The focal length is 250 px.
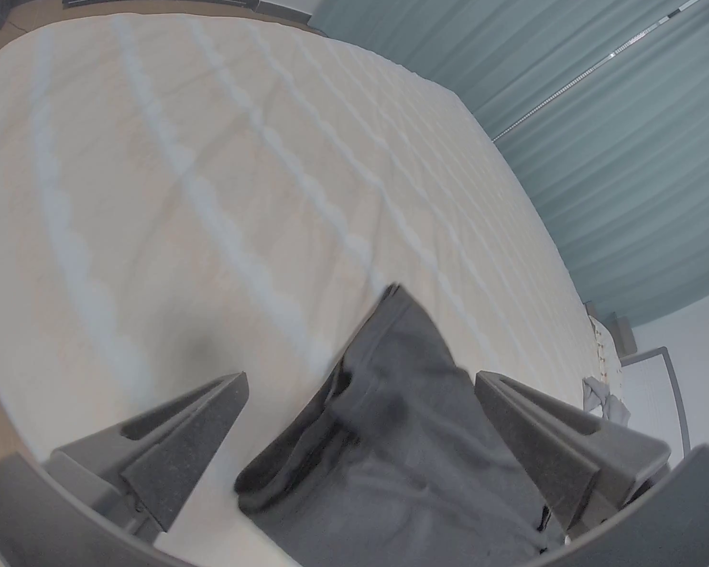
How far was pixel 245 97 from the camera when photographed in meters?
0.170

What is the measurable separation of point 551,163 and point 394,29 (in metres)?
1.305

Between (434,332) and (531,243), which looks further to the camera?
(531,243)

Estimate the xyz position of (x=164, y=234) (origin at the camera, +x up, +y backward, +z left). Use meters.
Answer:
(0.023, -0.108, 0.099)

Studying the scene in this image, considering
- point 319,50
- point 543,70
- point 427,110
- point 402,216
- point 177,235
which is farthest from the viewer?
point 543,70

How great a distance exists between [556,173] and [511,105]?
18.27 inches

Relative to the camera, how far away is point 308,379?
13.3 cm

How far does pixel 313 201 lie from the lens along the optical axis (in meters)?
0.178

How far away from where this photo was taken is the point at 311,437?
0.379 feet

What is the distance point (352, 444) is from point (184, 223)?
0.151 m

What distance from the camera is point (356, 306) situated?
0.556ft

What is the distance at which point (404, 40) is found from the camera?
1.108 meters

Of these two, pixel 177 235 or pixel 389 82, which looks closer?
pixel 177 235

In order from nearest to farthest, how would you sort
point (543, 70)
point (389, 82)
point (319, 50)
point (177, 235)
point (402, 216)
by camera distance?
point (177, 235) < point (402, 216) < point (319, 50) < point (389, 82) < point (543, 70)

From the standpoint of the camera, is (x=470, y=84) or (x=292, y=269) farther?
(x=470, y=84)

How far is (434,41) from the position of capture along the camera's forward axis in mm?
1025

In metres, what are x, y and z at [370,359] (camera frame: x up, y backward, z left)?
(-0.049, -0.156, -0.010)

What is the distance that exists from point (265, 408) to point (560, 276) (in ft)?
3.663

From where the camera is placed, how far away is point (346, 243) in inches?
7.23

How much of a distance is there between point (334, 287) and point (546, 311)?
0.554 meters

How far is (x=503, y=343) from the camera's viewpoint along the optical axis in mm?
291

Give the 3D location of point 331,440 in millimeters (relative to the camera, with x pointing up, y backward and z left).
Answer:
(-83, -120, 12)

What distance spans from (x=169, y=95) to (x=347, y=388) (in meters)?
0.238
